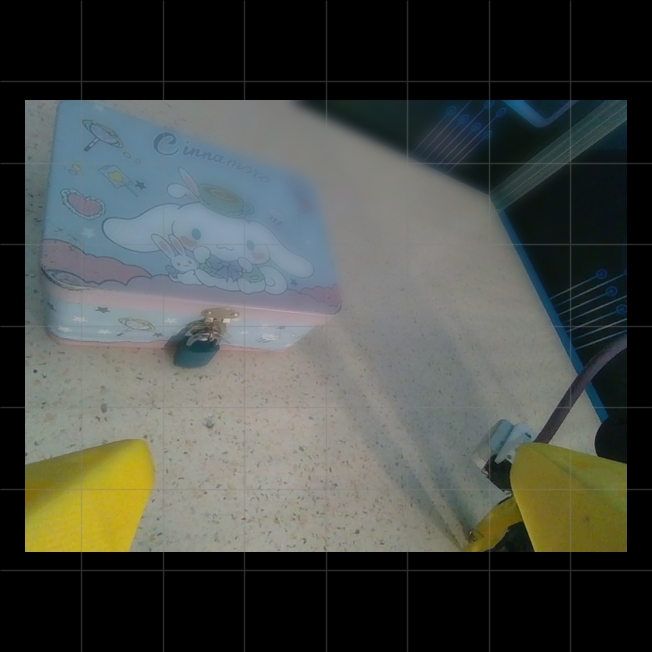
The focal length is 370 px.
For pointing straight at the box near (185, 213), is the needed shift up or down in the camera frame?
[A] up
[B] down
[A]
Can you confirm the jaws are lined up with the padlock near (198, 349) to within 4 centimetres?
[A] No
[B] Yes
[A]
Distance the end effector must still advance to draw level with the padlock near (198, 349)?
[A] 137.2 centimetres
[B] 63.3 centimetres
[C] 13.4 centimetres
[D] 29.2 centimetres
[C]
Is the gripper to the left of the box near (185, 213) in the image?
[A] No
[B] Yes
[A]
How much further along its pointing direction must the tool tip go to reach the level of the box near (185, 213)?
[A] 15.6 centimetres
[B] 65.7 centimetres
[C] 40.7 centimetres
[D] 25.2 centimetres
[A]
